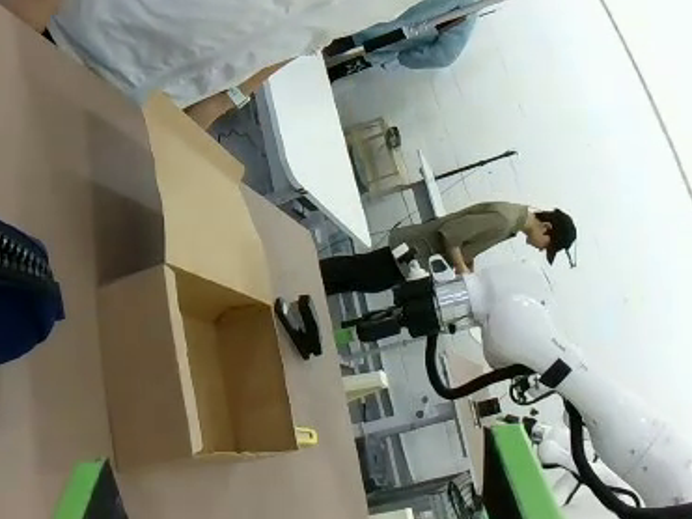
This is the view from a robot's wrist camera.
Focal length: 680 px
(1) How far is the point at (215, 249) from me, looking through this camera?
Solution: Approximately 0.72 m.
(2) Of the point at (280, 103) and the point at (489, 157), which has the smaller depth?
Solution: The point at (280, 103).
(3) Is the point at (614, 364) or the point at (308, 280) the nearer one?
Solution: The point at (308, 280).
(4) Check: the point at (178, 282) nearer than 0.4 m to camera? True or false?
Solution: False.
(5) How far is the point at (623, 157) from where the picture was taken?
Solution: Approximately 4.21 m.
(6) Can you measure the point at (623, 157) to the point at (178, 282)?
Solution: Approximately 4.14 m.
